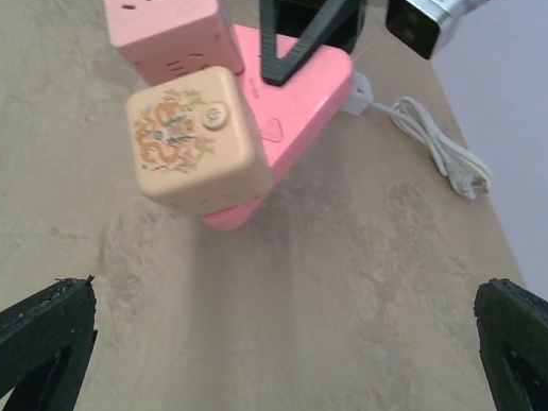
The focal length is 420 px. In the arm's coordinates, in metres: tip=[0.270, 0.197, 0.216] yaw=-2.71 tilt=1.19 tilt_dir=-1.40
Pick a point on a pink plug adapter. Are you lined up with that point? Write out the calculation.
Pink plug adapter: pixel (170, 27)
Where the gripper would land if lowered vertically: (85, 404)
Offset right in the image ≈ -0.033 m, ignoring height (the point only appears right of the landing spot because of the viewpoint)
Offset up in the image ≈ 0.147 m
Image right, in the arm's axes = (cos(yaw), sin(yaw)) = (cos(-2.71), sin(-2.71)) = (-0.908, -0.418)
Image up, in the arm's axes = (-sin(yaw), cos(yaw)) = (0.418, -0.908)
Move = offset right × image right + offset up × image up = -0.033 × (-0.908, -0.418) + 0.147 × (0.418, -0.908) = (0.091, -0.120) m
Target = tip + move = (0.270, 0.197) + (0.091, -0.120) = (0.361, 0.077) m
Length of the move = √(0.091² + (-0.120)²) = 0.151 m
Lined up (within 0.02 m)? 0.151 ≥ 0.02, so no
